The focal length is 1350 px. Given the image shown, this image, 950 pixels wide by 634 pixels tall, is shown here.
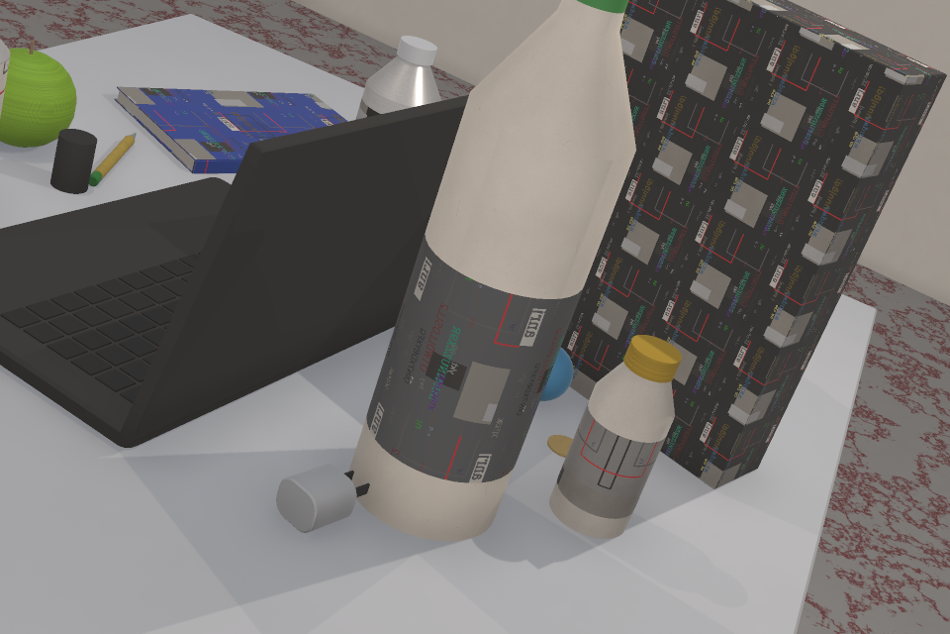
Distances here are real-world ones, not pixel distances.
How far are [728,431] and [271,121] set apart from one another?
52.7 cm

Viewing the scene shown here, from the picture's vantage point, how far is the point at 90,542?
650 mm

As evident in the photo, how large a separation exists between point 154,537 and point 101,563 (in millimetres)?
35

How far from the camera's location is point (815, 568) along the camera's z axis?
2.53 m

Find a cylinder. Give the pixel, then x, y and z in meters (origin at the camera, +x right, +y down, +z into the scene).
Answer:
(73,160), at (-0.285, -0.111, 0.956)

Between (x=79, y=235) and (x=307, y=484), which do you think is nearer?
(x=307, y=484)

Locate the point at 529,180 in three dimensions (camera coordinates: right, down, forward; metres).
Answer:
(0.026, -0.065, 0.642)

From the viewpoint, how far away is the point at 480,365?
27.01 inches

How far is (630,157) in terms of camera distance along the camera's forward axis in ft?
2.17

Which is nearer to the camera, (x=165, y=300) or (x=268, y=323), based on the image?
(x=268, y=323)

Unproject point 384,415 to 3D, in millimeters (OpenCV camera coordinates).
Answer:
(-49, 53, 723)

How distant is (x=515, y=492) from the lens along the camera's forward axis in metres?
0.80

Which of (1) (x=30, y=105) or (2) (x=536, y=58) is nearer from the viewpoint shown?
(2) (x=536, y=58)

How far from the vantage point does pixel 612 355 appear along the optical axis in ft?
3.00

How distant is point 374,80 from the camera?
107.4 centimetres

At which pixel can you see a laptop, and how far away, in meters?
[252, 284], 0.709 meters

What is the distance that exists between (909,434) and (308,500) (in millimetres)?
2731

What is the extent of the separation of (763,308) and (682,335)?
0.06 m

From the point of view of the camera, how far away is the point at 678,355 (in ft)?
2.49
